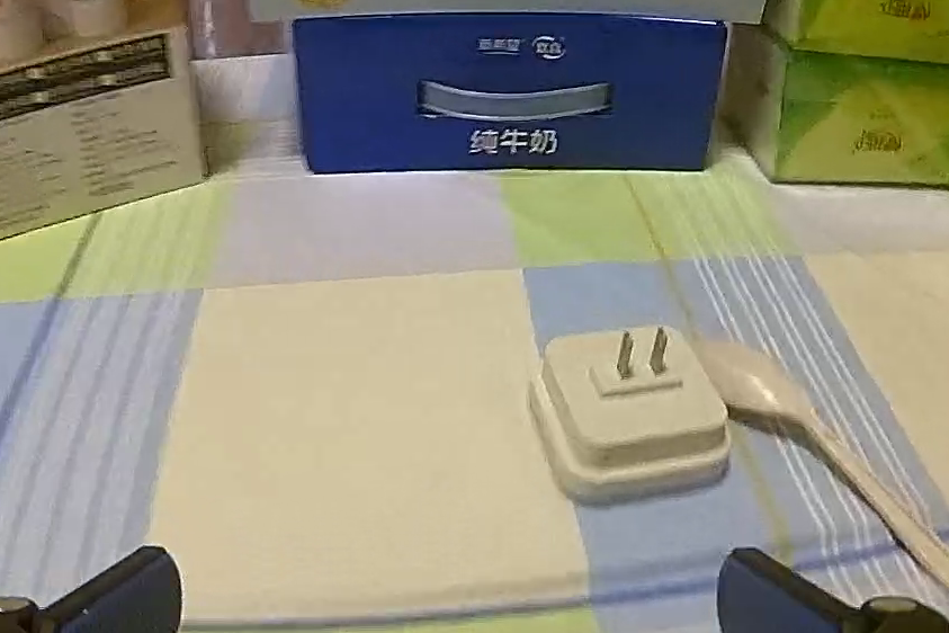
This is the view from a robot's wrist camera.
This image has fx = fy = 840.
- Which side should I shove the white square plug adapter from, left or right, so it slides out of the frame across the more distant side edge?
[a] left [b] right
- b
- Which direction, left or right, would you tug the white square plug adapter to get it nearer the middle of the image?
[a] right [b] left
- b
